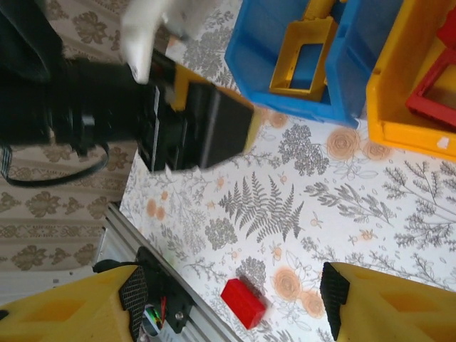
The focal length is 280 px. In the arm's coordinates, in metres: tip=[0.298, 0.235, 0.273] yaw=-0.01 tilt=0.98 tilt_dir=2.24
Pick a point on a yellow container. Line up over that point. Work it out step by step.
Yellow container: pixel (399, 128)
Spot straight below the gripper: (409, 252)
Offset right in the image ≈ 0.019 m, after correcting for the viewing angle (in raw pixels, the point is left of the landing spot)
Offset up in the image ≈ 0.114 m
Image right, in the arm's axes = (cos(yaw), sin(yaw)) = (cos(-0.01), sin(-0.01)) = (1.000, -0.010)
Image up, in the arm's axes = (-sin(yaw), cos(yaw)) = (0.010, 1.000)
Move = offset right × image right + offset up × image up = 0.019 × (1.000, -0.010) + 0.114 × (0.010, 1.000) = (0.020, 0.114) m
New position = tip + move = (0.298, 0.235) + (0.020, 0.114) = (0.318, 0.349) m
Length of the move = √(0.020² + 0.114²) = 0.116 m
Lined up already (within 0.02 m)? 0.116 ≥ 0.02, so no
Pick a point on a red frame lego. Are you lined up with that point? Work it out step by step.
Red frame lego: pixel (431, 103)
Spot straight below the gripper: (409, 252)
Offset right in the image ≈ 0.047 m
Offset up in the image ≈ 0.132 m
Image right, in the arm's axes = (cos(yaw), sin(yaw)) = (cos(-0.01), sin(-0.01)) = (1.000, -0.010)
Image up, in the arm's axes = (-sin(yaw), cos(yaw)) = (0.010, 1.000)
Move = offset right × image right + offset up × image up = 0.047 × (1.000, -0.010) + 0.132 × (0.010, 1.000) = (0.048, 0.132) m
New position = tip + move = (0.298, 0.235) + (0.048, 0.132) = (0.346, 0.367) m
Length of the move = √(0.048² + 0.132²) = 0.140 m
Lined up (within 0.02 m)? 0.140 ≥ 0.02, so no
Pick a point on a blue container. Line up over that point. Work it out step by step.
Blue container: pixel (256, 60)
Spot straight below the gripper: (409, 252)
Offset right in the image ≈ -0.118 m
Offset up in the image ≈ 0.244 m
Image right, in the arm's axes = (cos(yaw), sin(yaw)) = (cos(-0.01), sin(-0.01)) = (1.000, -0.010)
Image up, in the arm's axes = (-sin(yaw), cos(yaw)) = (0.010, 1.000)
Move = offset right × image right + offset up × image up = -0.118 × (1.000, -0.010) + 0.244 × (0.010, 1.000) = (-0.116, 0.245) m
New position = tip + move = (0.298, 0.235) + (-0.116, 0.245) = (0.182, 0.480) m
Length of the move = √((-0.116)² + 0.245²) = 0.271 m
Lined up already (within 0.02 m)? 0.271 ≥ 0.02, so no
